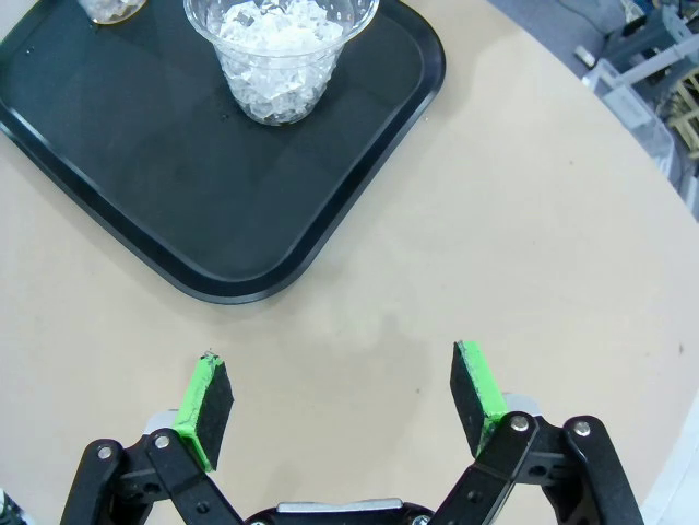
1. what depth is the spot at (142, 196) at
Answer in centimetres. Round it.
23 cm
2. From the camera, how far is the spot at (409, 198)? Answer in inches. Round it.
11 in
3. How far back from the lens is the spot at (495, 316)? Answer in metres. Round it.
0.27 m
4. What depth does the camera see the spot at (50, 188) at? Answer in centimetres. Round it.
23 cm
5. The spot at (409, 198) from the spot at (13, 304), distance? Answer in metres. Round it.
0.30 m
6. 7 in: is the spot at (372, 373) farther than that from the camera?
Yep
